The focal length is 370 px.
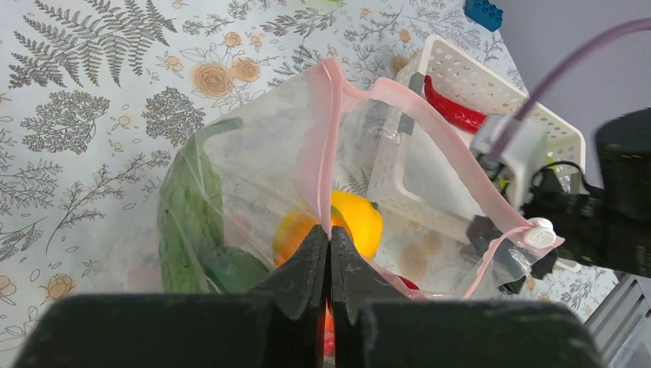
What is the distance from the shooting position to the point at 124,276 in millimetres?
330

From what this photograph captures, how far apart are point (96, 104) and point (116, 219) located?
11.0 centimetres

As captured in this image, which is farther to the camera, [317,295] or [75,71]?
[75,71]

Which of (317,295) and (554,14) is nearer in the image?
(317,295)

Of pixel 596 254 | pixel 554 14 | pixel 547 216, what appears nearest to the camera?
pixel 596 254

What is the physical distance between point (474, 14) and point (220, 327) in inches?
27.12

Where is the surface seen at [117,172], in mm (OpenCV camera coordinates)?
(-191, -11, 346)

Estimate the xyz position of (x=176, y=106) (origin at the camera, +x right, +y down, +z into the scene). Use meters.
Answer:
(-0.151, -0.079, 0.381)

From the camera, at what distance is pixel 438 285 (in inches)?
18.45

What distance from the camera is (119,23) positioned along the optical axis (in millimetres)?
376

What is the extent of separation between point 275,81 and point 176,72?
0.349 ft

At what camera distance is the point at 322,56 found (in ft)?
1.540

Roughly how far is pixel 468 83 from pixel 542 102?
25.3cm

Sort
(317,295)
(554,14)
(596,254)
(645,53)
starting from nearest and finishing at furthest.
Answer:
(317,295) → (596,254) → (645,53) → (554,14)

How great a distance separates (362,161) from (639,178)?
0.282 metres

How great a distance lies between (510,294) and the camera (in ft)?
1.698

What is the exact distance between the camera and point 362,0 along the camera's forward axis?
1.702ft

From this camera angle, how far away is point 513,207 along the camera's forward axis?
290 millimetres

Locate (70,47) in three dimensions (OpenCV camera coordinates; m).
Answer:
(-0.238, -0.128, 0.352)

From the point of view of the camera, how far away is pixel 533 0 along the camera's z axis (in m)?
0.601

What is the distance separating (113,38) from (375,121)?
300 mm

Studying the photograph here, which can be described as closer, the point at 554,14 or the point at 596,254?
the point at 596,254

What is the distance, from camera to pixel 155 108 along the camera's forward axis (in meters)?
0.372
